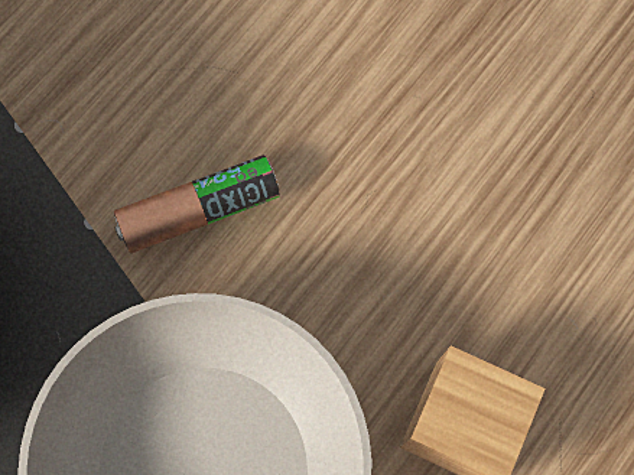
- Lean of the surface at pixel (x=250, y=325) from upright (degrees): 22
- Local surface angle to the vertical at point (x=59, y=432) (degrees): 30
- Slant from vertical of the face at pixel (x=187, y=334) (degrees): 37
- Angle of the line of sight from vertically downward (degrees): 17
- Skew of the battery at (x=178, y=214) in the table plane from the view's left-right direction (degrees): 22
